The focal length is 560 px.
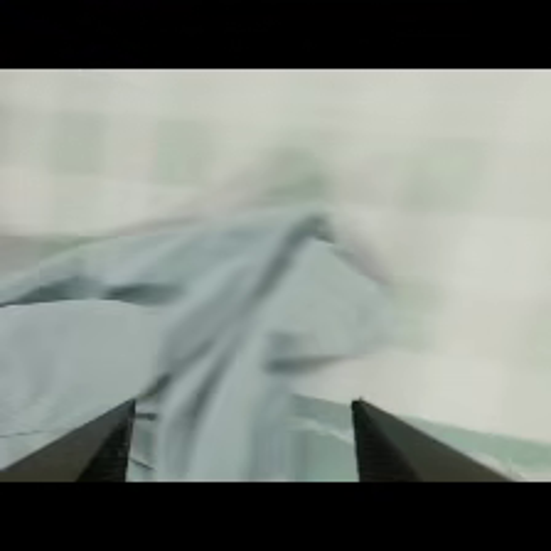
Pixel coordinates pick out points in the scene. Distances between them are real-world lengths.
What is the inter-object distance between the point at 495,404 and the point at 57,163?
12.55 inches

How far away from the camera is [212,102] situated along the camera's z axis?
0.34m

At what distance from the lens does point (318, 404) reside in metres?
0.36

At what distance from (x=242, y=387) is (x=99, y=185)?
0.17 m

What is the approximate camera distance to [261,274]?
355 millimetres

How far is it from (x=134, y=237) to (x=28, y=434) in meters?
0.17

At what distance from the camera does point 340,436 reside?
1.168 feet

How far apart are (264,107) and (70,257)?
172 millimetres

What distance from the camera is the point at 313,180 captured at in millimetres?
332

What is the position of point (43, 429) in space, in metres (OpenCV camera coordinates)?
(-0.147, 0.092, 0.423)

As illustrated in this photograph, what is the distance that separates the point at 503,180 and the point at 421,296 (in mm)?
74

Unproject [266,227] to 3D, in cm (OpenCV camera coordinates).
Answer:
(1.7, -4.9, 34.7)

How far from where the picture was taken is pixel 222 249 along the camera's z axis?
36.1 cm

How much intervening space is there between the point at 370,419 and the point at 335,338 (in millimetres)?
170

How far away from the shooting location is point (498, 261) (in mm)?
306

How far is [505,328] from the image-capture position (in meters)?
0.31

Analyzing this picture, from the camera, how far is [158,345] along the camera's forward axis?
1.273 ft

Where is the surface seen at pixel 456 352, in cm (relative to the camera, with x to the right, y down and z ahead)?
(12.4, 2.7, 32.3)
